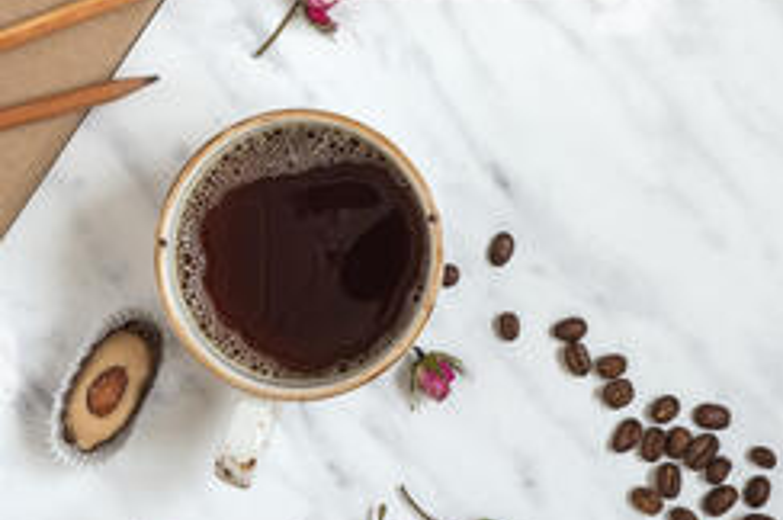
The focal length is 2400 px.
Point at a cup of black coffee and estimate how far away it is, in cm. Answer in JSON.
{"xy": [296, 264], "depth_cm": 70.7}
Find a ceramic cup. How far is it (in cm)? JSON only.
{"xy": [242, 373], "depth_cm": 69.5}
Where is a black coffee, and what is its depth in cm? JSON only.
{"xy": [316, 264], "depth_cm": 70.8}
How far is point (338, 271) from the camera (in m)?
0.71
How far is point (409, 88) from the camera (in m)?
0.74
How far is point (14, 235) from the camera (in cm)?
72.4
